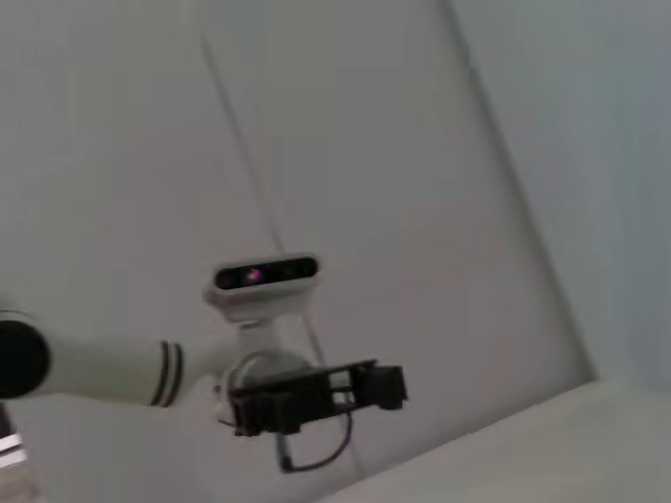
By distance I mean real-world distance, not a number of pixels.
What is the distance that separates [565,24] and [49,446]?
76.5 centimetres

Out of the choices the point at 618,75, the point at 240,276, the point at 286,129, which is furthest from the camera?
the point at 286,129

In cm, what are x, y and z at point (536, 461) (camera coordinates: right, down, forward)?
(20.8, 22.4, 69.1)

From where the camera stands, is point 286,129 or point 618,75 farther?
point 286,129

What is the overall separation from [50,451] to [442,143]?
25.46 inches

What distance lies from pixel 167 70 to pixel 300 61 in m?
0.176

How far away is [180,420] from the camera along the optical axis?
0.795 meters

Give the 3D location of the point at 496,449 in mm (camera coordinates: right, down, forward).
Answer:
(184, 234, 767)

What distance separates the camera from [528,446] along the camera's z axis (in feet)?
2.432

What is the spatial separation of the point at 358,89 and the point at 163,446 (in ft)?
1.758

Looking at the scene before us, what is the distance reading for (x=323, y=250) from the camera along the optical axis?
85.8 cm

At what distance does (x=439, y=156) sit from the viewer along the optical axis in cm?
91.3

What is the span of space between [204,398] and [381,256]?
0.299 m

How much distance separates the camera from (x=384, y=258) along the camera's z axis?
0.881 m

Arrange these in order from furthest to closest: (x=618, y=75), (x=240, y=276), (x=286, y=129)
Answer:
1. (x=286, y=129)
2. (x=618, y=75)
3. (x=240, y=276)

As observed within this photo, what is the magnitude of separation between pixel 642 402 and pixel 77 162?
0.744 meters

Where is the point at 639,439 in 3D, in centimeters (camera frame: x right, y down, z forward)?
(30.7, 19.3, 66.4)

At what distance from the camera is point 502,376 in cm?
91.5

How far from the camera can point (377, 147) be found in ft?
2.918

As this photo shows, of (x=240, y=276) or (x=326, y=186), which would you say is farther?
(x=326, y=186)

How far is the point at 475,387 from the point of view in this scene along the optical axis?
903 mm

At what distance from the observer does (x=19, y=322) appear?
0.466 meters

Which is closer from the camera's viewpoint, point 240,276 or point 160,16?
point 240,276
